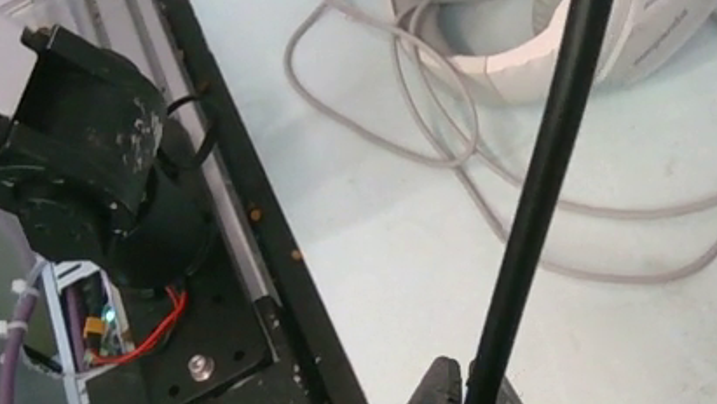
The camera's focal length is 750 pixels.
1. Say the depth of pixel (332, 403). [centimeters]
Somewhere near 40.0cm.
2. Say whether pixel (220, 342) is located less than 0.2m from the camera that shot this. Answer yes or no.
no
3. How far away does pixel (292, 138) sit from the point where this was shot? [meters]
About 0.500m.
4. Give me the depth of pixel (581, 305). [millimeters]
Roughly 374mm from the viewpoint.
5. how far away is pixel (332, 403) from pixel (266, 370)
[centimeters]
~4.1cm
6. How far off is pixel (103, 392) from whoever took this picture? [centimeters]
Pixel (103, 392) sits about 43.7cm away.
